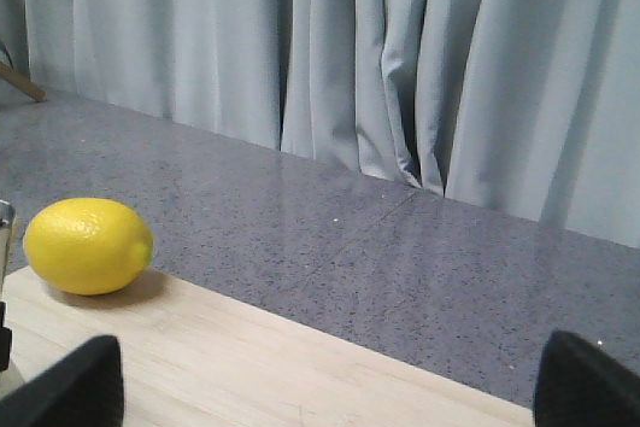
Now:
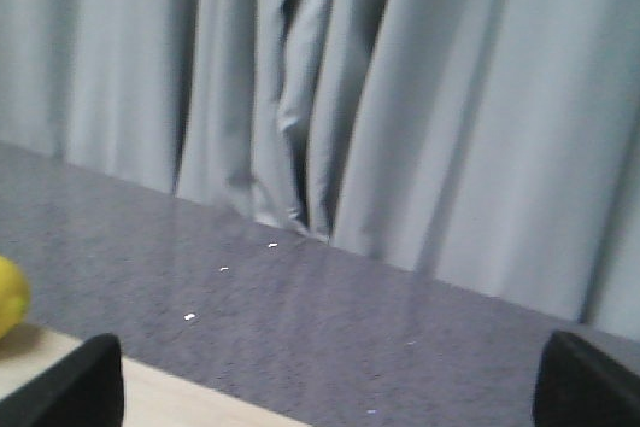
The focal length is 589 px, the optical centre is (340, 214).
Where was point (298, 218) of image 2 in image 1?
[407, 169]
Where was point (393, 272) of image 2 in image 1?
[517, 222]
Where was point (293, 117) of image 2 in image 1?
[398, 61]
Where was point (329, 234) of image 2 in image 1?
[443, 185]
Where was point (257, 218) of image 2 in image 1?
[364, 170]
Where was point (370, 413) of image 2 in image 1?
[511, 368]
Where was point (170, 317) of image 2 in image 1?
[288, 267]
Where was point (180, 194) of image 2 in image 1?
[285, 149]
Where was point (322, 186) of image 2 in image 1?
[433, 133]
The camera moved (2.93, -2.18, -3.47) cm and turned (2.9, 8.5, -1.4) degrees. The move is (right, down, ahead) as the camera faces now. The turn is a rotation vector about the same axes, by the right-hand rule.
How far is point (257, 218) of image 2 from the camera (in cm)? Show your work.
In image 1: (364, 170)
Lens distortion: small
With the camera's turn undone = (364, 170) rotated by (-2.9, -8.5, 1.4) degrees = (277, 199)
Shift in x = 277 − 257 = 20 px
Pixels from centre = 277 − 340 = -63 px
Depth = (focal length × move right − pixels from centre × move ahead) / shift = (589 × 2.93 − (-63) × (-3.47)) / 20 = (1725.77 − 218.61) / 20 = 1507.16 / 20 = 75.4 cm
